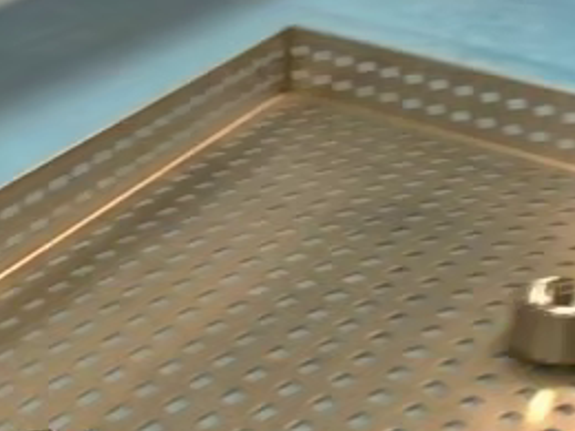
From the camera's viewpoint, the farther of the point at (560, 268) and the point at (284, 151) is the point at (284, 151).
From the camera's viewpoint, the farther of the point at (7, 339) and the point at (458, 109) is the point at (458, 109).
From the camera's viewpoint, the farther of the point at (277, 98) and the point at (54, 414) is the point at (277, 98).
The point at (304, 365) lies at roughly 34.8cm from the camera.
The vector from the point at (54, 414) to the point at (7, 339) has a length of 5.2cm.
